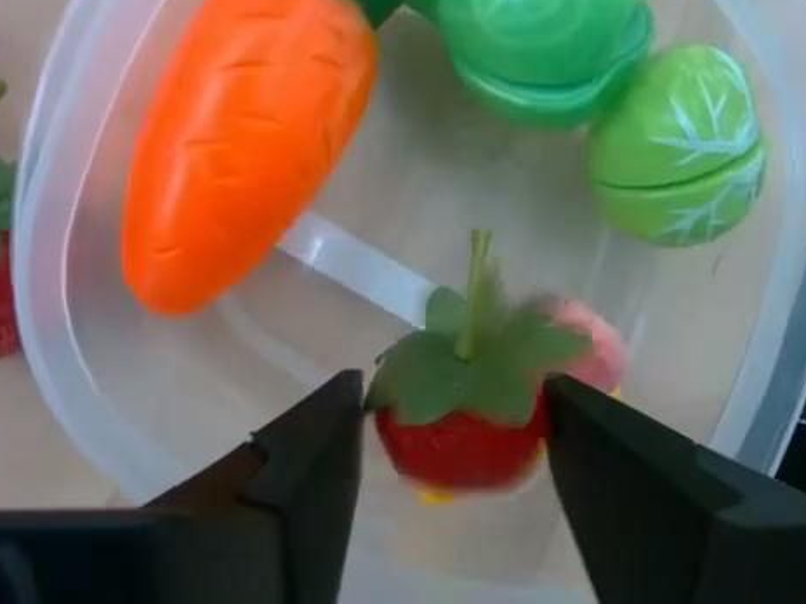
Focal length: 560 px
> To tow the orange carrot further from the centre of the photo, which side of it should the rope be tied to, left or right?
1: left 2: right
1: left
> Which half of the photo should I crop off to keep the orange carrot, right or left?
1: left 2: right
2: right
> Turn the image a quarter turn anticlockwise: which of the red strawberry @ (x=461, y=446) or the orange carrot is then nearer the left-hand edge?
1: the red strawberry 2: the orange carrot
2: the orange carrot
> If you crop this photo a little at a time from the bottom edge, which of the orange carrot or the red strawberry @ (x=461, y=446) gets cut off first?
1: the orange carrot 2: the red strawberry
2: the red strawberry
